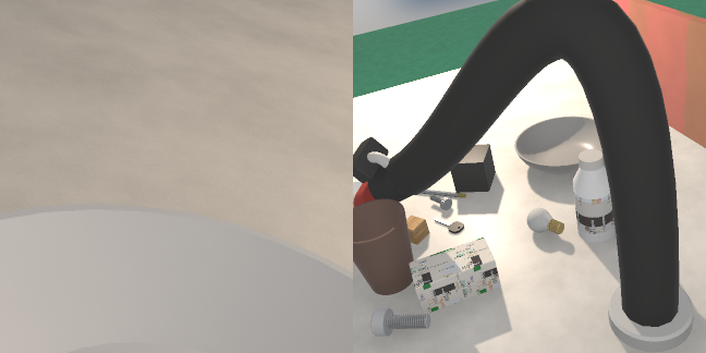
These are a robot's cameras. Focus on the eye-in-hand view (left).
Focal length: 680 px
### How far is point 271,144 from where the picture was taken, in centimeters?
31.3 cm.

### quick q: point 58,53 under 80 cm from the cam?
Yes.

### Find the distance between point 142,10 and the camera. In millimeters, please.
449 mm.

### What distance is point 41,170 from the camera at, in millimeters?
250 mm.

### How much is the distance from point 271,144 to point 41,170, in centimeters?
11.3 cm.

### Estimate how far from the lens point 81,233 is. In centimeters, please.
18.8 cm.

